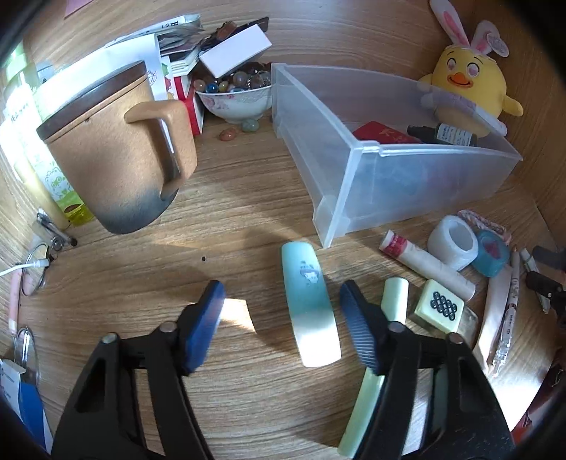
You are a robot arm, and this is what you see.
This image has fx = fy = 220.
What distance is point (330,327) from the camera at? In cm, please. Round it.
From the lens, point (330,327) is about 10 centimetres away.
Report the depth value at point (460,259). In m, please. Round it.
The depth of point (460,259) is 0.11 metres.
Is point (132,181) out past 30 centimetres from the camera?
No.
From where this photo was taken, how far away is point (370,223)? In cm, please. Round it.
Point (370,223) has a depth from the camera of 14 centimetres.
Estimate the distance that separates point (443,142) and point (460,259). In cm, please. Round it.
The real-world distance between point (443,142) and point (460,259) is approximately 15 centimetres.
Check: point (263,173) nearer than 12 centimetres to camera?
No.
